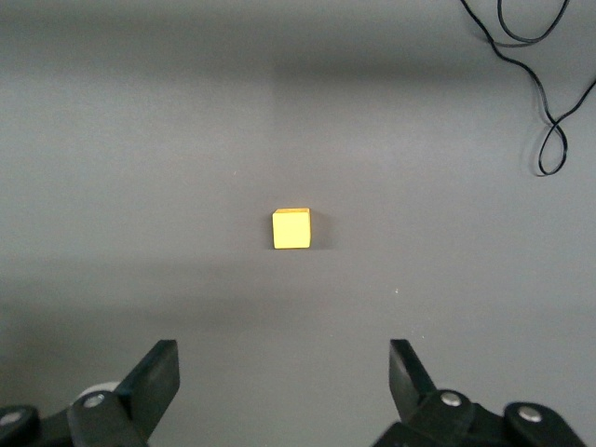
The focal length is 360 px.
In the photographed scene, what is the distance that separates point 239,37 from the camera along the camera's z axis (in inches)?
20.36

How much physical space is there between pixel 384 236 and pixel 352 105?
19.9 centimetres

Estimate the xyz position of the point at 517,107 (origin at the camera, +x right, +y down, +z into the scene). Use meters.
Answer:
(0.311, -0.168, 0.512)

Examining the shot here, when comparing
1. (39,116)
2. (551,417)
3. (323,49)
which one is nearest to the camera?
(551,417)

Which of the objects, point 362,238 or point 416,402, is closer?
point 416,402

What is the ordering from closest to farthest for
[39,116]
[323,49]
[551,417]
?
[551,417], [323,49], [39,116]

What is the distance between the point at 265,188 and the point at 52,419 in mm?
456

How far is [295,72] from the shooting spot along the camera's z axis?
520 millimetres

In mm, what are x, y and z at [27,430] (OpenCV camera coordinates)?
(-72, 55, 95)

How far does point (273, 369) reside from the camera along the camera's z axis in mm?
590

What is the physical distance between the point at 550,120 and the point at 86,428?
24.48 inches

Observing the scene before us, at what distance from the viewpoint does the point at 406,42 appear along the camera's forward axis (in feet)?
1.664

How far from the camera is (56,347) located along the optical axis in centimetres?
60.4

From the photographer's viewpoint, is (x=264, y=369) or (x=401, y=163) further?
(x=264, y=369)

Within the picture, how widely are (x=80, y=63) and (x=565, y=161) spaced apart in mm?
730

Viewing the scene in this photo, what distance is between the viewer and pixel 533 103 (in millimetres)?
511

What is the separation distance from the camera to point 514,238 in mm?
540

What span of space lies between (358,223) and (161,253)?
314mm

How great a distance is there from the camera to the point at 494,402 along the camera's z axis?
1.904 feet

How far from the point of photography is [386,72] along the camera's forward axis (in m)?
0.514

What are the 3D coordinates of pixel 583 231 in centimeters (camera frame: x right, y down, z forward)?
(42.3, 1.0, 53.3)

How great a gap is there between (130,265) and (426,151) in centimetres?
49.1
